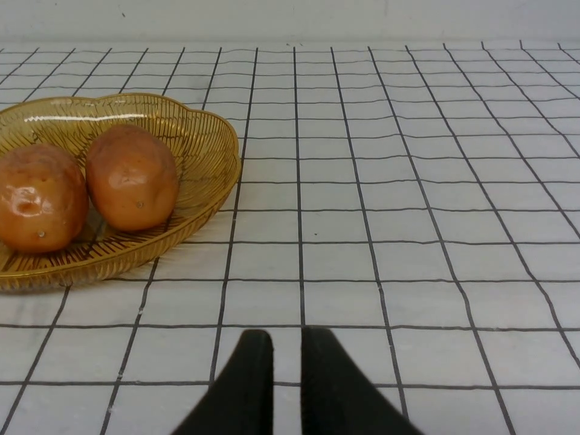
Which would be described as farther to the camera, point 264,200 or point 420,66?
point 420,66

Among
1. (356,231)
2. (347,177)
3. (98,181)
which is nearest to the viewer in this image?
(98,181)

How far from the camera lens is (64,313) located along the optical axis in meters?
0.32

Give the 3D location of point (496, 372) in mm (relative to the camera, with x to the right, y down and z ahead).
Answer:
(107, 80, 288)

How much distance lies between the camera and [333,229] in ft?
1.28

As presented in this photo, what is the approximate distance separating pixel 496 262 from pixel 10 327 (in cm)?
30.0

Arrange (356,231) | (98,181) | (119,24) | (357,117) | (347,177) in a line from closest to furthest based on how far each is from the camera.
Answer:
(98,181), (356,231), (347,177), (357,117), (119,24)

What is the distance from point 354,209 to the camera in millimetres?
411

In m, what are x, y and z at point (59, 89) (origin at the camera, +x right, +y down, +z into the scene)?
(-0.251, -0.139, 0.593)

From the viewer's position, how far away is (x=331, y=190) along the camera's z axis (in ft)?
1.42

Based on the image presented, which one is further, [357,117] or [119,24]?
[119,24]

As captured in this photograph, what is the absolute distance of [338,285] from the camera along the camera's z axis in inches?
13.45

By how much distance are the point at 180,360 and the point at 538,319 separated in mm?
203

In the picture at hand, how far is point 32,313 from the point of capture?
31.5cm

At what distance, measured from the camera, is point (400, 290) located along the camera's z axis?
0.34m

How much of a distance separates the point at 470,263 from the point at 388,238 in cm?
5.6

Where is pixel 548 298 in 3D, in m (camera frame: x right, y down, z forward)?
(0.154, 0.048, 0.334)

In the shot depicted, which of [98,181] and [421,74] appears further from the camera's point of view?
[421,74]

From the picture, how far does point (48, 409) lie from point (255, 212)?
196mm

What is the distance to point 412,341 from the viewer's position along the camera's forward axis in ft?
1.00

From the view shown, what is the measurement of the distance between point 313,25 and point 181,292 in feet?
1.62

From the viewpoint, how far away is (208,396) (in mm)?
86

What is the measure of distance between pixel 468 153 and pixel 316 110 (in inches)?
6.14
